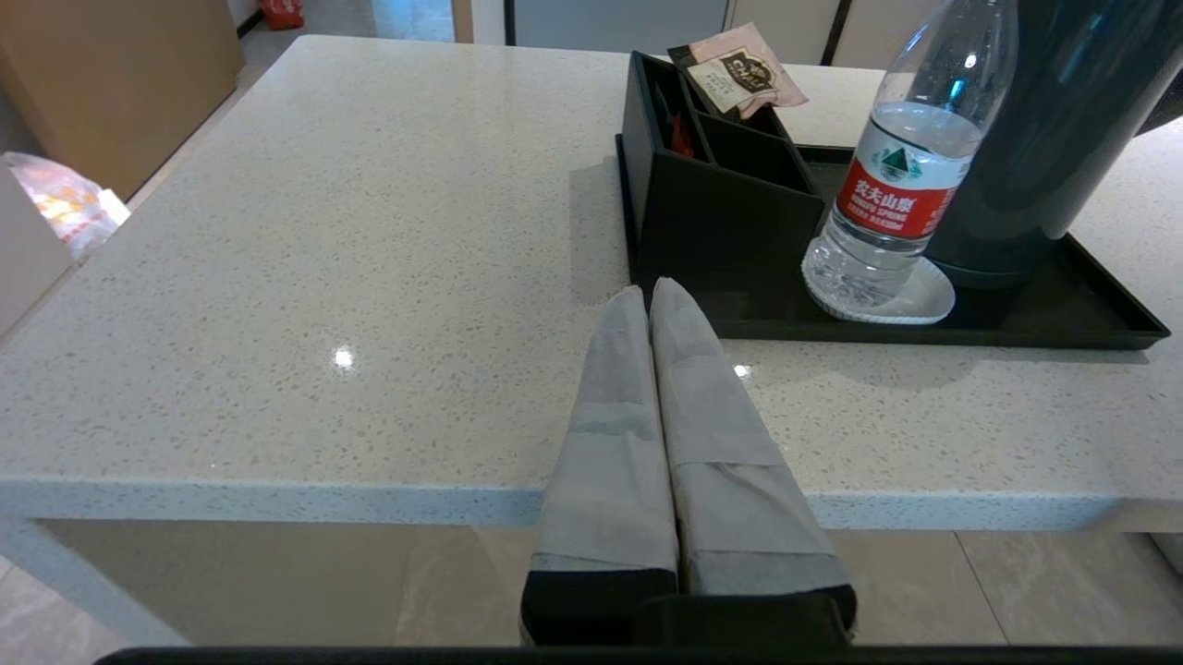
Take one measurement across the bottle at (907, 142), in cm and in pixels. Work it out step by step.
Real size ≈ 6.1 cm
Opposite edges: (867, 123), (967, 172)
Size in pixels = sqrt((967 - 867)^2 + (172 - 123)^2) = 111 px
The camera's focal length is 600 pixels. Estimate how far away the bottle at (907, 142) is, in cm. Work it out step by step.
Depth = focal length * real size / size in pixels = 600 * 6.1 / 111 = 33.0 cm
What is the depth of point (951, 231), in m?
0.414
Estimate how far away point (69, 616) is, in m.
0.959
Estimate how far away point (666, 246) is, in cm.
39.3
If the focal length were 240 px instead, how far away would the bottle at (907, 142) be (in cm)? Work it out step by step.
Depth = focal length * real size / size in pixels = 240 * 6.1 / 111 = 13.2 cm
